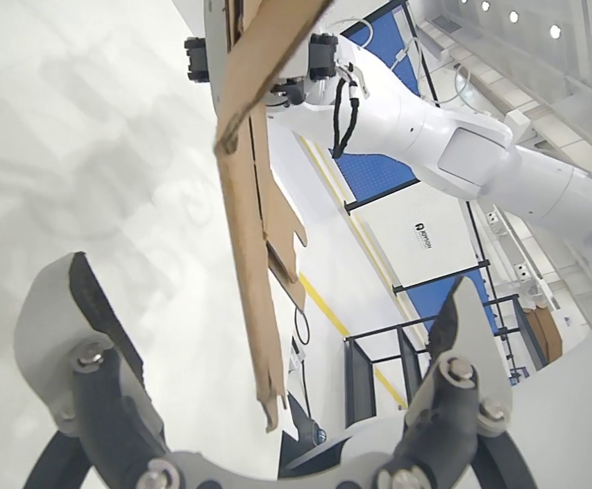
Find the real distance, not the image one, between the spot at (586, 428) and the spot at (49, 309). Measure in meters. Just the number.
0.462
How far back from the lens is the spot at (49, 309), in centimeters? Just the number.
8.0
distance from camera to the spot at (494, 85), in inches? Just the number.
213.6
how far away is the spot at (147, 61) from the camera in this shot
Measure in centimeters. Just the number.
40.8
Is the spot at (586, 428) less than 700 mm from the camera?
yes
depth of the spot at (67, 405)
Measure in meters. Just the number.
0.072
